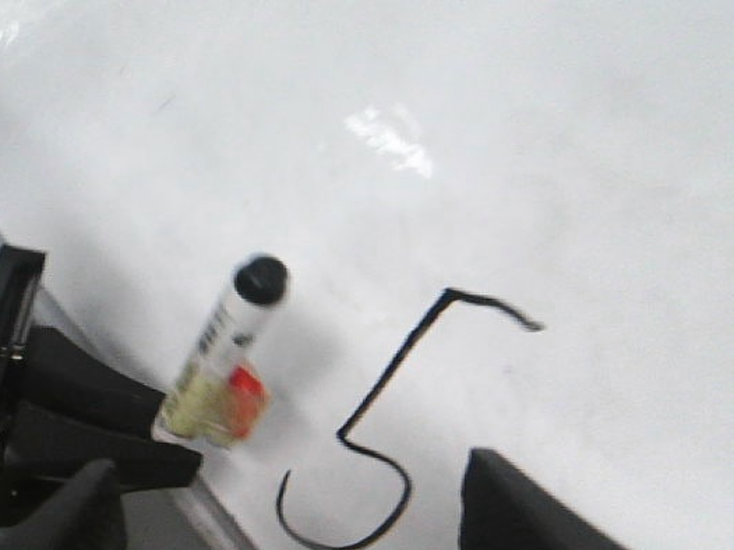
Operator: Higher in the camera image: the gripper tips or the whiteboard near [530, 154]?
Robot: the whiteboard near [530, 154]
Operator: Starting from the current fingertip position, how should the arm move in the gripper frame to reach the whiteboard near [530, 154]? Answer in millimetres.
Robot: 78 mm to the right, then 43 mm up, then 127 mm forward
